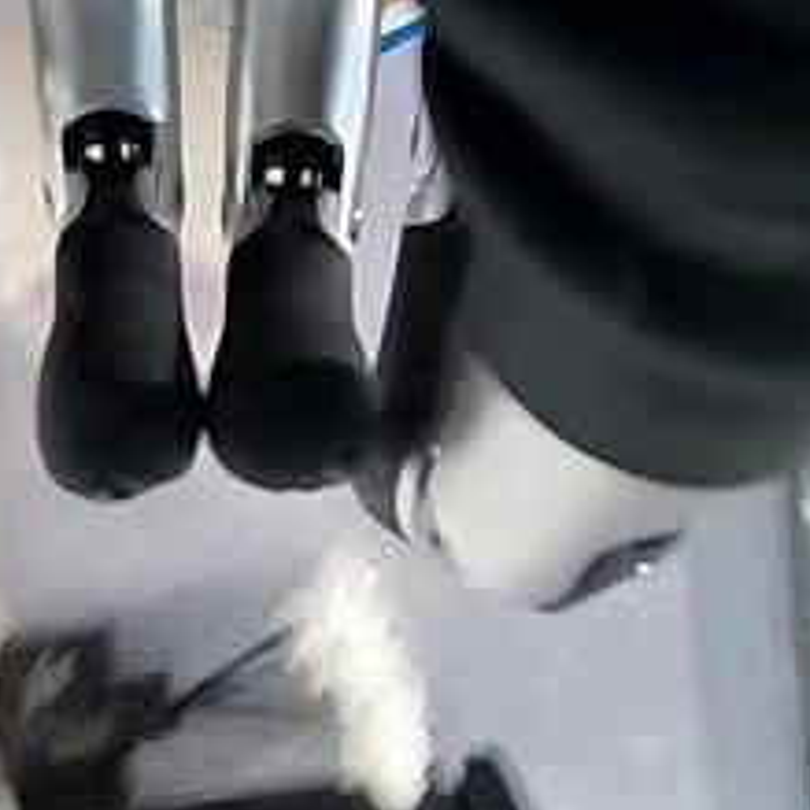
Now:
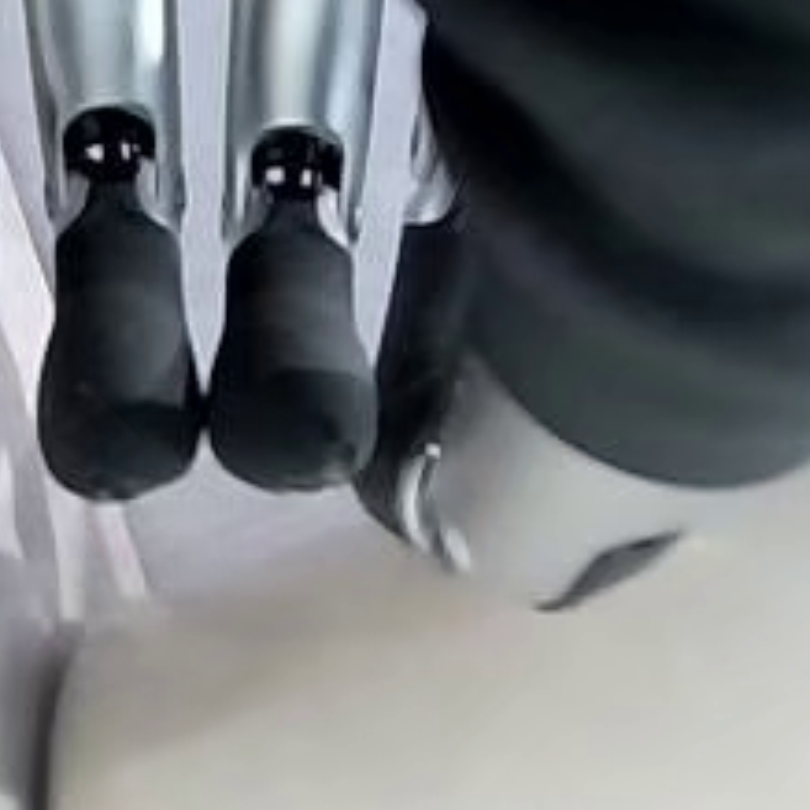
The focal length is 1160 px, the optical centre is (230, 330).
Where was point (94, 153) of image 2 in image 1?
on the gripper
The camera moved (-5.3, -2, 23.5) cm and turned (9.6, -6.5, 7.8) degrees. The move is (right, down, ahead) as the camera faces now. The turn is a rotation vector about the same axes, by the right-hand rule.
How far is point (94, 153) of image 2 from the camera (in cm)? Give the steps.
Match in image 1: it moves with the camera, so can't triangulate
Depth: about 14.5 cm
